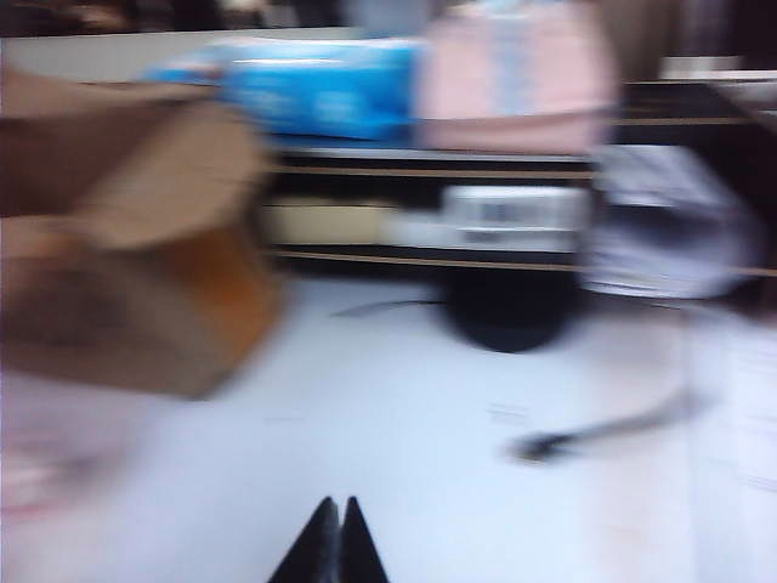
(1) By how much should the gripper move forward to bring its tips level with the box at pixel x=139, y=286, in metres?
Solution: 0.171
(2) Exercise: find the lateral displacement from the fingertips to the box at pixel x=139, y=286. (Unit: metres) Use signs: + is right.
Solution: -0.122
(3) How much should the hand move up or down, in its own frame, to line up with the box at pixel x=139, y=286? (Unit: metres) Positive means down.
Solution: 0.061
